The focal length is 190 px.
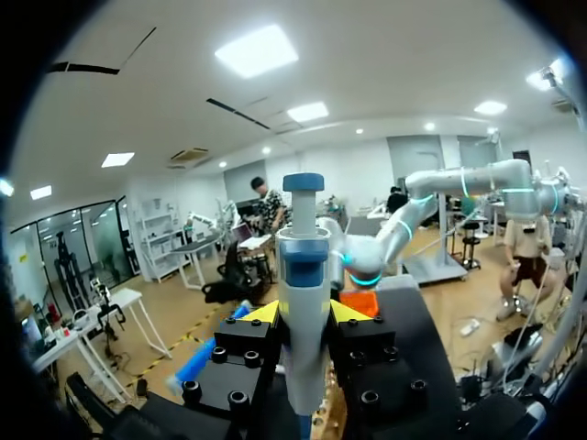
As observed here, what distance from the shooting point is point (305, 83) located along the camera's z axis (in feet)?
6.313

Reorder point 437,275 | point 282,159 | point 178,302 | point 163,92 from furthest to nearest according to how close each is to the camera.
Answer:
point 282,159
point 178,302
point 437,275
point 163,92

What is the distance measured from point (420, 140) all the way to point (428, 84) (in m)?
3.162

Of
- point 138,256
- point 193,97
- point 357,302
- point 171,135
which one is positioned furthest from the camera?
point 138,256

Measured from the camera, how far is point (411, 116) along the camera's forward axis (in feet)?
10.035

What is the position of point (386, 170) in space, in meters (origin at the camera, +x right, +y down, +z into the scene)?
(2.327, -1.636, 4.917)

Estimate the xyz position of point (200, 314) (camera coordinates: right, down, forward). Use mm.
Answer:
(-1377, 1146, 2172)

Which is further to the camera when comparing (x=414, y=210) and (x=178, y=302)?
(x=178, y=302)

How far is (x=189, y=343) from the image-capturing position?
1575 millimetres

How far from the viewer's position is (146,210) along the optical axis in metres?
3.440

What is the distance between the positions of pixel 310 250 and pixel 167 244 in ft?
16.522

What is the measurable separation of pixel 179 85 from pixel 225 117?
120.1 centimetres

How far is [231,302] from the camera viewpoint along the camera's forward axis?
248.9 cm

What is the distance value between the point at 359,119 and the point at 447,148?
128.25 inches

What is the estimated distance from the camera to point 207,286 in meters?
1.591

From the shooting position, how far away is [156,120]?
1657 mm

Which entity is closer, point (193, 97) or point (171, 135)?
point (193, 97)

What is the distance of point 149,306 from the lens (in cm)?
233.4

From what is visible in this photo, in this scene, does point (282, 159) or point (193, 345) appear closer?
point (193, 345)

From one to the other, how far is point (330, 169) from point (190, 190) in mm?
4109

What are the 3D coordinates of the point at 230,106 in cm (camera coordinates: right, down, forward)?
(-97.5, -165.4, 211.0)

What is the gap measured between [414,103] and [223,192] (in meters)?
6.228

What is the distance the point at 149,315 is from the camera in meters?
2.063
